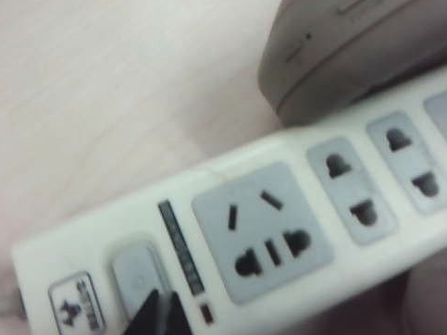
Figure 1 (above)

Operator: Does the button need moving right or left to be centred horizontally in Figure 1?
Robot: right
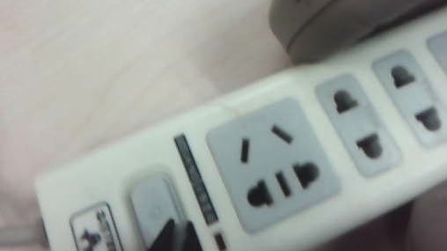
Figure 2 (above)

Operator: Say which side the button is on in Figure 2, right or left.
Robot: left
